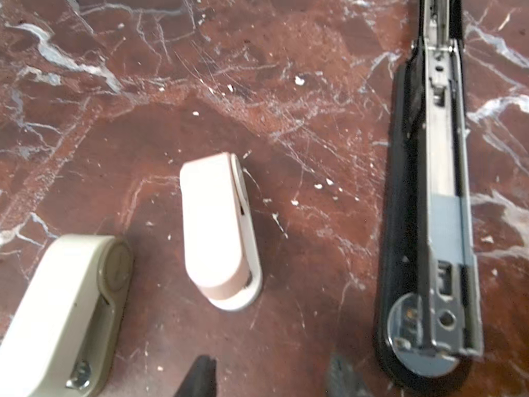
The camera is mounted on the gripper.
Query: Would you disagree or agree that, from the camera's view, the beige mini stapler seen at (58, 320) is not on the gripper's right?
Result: agree
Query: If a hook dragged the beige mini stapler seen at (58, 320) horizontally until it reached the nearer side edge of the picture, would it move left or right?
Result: left
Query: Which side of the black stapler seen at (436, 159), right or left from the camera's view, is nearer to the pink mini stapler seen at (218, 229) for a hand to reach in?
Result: left
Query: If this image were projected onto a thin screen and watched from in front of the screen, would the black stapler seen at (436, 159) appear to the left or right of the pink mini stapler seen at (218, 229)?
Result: right
